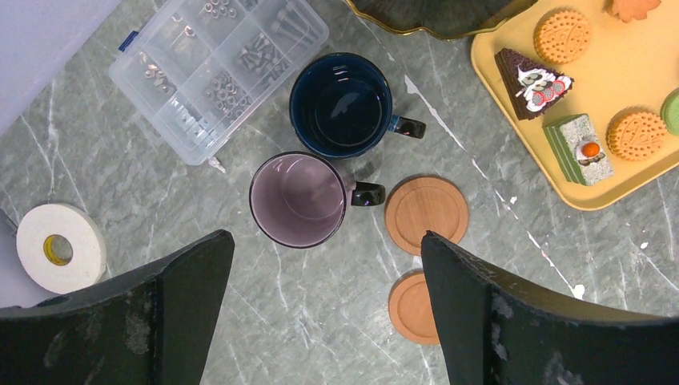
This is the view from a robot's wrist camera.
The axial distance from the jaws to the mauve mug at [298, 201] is 16.2 cm.
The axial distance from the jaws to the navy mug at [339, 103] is 23.2 cm.
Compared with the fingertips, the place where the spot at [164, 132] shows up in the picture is higher.
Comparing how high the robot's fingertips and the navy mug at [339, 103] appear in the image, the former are lower.
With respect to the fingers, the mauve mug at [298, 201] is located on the left.
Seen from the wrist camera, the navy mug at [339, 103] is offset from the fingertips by 0.5 cm right.
